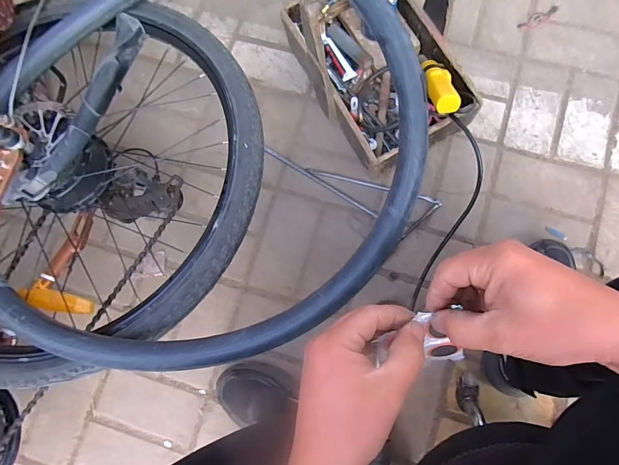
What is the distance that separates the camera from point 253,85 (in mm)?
784

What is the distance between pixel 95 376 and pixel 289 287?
15.50 inches

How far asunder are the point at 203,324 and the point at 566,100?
81.5 cm

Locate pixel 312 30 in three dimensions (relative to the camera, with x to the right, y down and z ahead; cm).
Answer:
(0.6, -27.0, 49.4)

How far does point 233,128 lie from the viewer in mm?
558

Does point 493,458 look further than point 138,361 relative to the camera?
No

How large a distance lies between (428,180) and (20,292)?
0.660m

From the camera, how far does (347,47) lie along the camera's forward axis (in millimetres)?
682

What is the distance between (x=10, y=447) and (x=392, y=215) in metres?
0.639

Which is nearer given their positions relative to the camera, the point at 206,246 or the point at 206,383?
the point at 206,246

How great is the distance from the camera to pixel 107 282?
0.750 m

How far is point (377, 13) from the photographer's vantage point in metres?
0.415

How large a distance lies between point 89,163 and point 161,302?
0.242 metres

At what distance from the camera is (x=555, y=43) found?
68.6cm

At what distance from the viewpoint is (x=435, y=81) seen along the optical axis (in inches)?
23.37

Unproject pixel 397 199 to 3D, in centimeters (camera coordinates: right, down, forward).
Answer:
(10.5, -3.9, 42.2)

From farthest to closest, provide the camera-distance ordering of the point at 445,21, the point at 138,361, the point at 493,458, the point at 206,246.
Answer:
the point at 445,21 → the point at 206,246 → the point at 138,361 → the point at 493,458

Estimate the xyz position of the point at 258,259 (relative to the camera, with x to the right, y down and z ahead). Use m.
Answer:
(-0.094, 0.052, 0.718)

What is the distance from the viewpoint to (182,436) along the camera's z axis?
0.686 metres

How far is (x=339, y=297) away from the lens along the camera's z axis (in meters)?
0.431

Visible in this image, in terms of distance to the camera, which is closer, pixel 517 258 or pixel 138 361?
pixel 517 258

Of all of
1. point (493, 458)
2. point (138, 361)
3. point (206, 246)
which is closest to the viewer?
point (493, 458)

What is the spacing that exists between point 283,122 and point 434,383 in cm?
56.7
